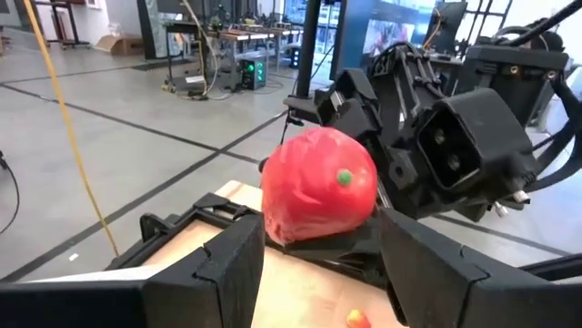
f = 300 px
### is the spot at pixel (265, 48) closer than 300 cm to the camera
nope

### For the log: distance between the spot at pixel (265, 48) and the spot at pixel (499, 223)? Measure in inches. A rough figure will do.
Around 175 in.

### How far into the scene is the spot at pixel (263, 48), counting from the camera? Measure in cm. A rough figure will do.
Looks like 526 cm.

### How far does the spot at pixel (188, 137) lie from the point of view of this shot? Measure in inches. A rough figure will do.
The spot at pixel (188, 137) sits about 121 in away.

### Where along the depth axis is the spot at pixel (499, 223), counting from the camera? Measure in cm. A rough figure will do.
About 227 cm.

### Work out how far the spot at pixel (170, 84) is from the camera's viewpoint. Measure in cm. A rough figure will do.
Roughly 448 cm from the viewpoint.

